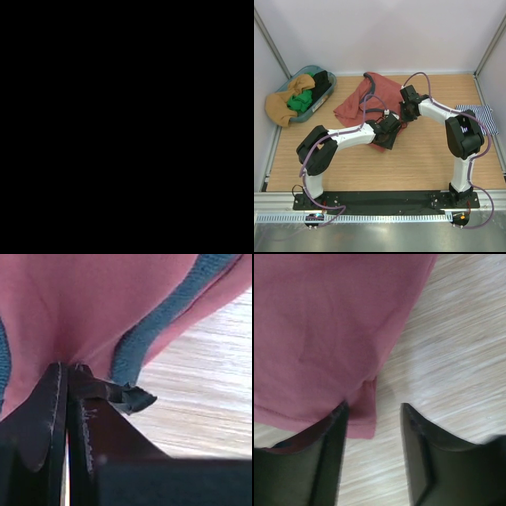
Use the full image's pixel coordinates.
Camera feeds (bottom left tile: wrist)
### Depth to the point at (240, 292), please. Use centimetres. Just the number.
16

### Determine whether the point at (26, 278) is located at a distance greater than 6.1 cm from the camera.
Yes.

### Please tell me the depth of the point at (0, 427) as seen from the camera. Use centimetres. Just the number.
9

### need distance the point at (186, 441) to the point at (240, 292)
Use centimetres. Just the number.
7

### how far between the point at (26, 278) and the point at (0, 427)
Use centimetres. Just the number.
7

